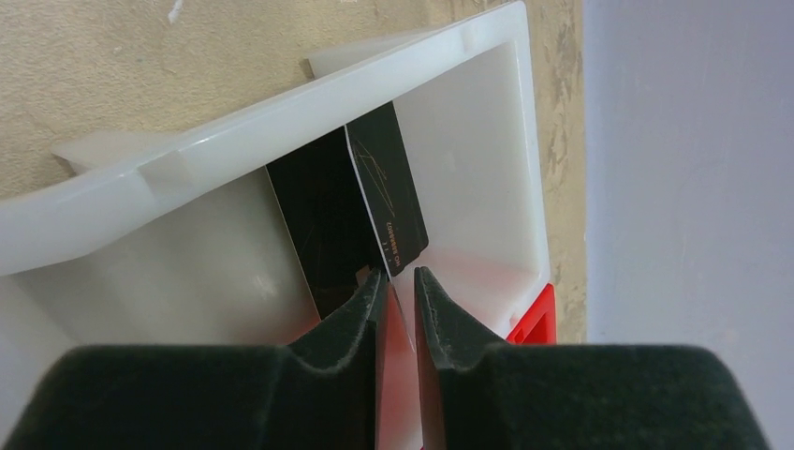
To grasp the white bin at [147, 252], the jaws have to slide left.
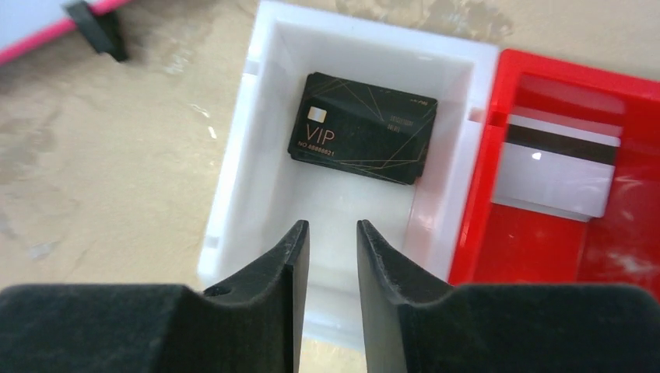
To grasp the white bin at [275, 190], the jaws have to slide left.
